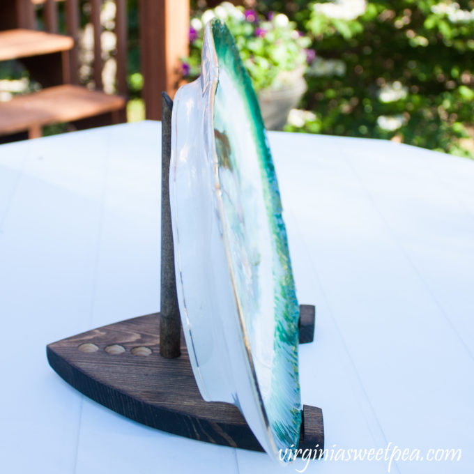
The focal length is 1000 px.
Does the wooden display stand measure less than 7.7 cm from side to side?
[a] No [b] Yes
a
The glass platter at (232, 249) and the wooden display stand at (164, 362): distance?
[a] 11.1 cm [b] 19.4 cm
b
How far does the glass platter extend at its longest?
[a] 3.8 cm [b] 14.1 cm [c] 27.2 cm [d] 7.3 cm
c
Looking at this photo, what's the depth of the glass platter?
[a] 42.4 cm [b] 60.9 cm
b
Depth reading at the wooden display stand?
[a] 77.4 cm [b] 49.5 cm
a
